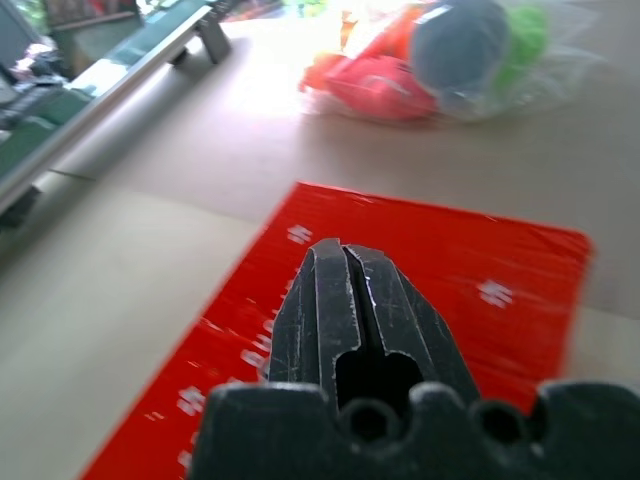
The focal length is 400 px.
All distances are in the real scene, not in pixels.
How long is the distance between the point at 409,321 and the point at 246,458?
1.34 inches

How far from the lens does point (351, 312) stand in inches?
2.64

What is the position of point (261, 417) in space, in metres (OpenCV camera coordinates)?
(-0.007, 0.023, 0.051)

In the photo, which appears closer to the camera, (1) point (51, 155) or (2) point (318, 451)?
(2) point (318, 451)

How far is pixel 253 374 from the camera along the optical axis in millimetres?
161

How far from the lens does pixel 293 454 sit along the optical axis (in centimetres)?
4.7

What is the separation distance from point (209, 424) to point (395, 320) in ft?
0.110

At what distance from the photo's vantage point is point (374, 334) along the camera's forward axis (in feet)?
0.213

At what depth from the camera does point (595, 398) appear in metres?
0.053

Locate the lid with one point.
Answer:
[441,300]

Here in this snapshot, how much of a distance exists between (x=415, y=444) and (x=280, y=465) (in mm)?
18

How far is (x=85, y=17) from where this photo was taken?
67.8cm

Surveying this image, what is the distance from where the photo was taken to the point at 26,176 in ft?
1.254

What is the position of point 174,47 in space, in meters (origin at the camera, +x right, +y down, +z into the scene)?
(-0.176, -0.236, 0.485)

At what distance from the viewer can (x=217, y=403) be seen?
0.052 meters
